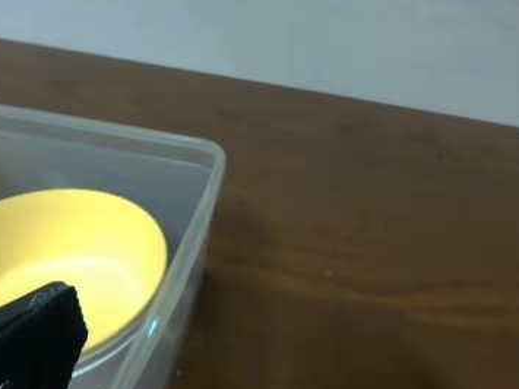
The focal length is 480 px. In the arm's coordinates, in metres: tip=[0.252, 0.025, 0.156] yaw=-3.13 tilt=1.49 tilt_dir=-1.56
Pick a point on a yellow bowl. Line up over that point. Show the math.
Yellow bowl: pixel (28, 258)
Where the gripper would land: below the image
Offset right in the image ≈ -0.152 m
Offset up in the image ≈ 0.145 m
Image right, in the arm's axes = (cos(yaw), sin(yaw)) = (cos(-3.13), sin(-3.13)) = (-1.000, -0.012)
Image up, in the arm's axes = (-sin(yaw), cos(yaw)) = (0.012, -1.000)
Move = offset right · image right + offset up · image up = -0.152 · (-1.000, -0.012) + 0.145 · (0.012, -1.000) = (0.154, -0.143) m
New position = tip + move = (0.252, 0.025) + (0.154, -0.143) = (0.406, -0.118) m
Distance to move = √(0.154² + (-0.143)²) = 0.210 m
Lined up before moving (within 0.02 m)? 0.210 ≥ 0.02, so no
